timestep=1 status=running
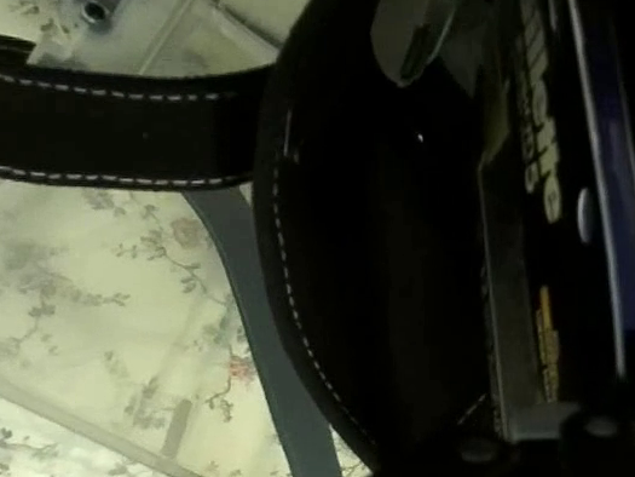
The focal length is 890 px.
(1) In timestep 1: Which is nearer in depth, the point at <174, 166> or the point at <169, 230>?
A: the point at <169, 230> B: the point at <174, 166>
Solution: B: the point at <174, 166>
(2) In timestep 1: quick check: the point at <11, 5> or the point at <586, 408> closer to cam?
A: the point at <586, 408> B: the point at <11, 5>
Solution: A: the point at <586, 408>
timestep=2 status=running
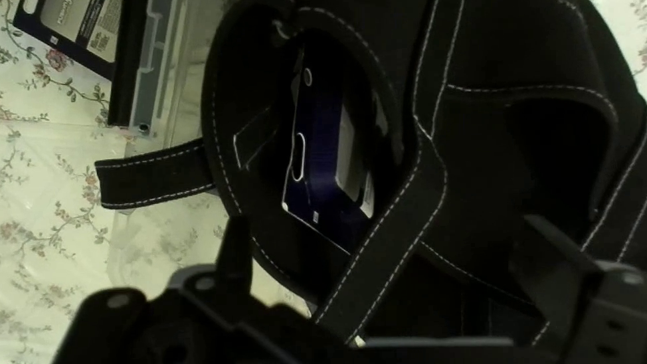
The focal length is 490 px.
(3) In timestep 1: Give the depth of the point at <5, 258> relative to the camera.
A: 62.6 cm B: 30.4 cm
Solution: A: 62.6 cm
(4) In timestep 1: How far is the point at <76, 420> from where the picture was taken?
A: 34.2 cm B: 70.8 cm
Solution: B: 70.8 cm
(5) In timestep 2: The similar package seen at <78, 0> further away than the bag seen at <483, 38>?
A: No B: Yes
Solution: B: Yes
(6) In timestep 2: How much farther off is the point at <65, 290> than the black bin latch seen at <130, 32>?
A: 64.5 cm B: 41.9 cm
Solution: B: 41.9 cm
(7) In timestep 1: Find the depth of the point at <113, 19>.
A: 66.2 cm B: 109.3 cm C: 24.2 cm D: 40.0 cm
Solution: C: 24.2 cm
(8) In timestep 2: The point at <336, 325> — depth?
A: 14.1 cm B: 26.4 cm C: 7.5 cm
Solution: B: 26.4 cm
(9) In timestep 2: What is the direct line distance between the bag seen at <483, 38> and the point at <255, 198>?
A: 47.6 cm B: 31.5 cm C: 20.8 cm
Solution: C: 20.8 cm
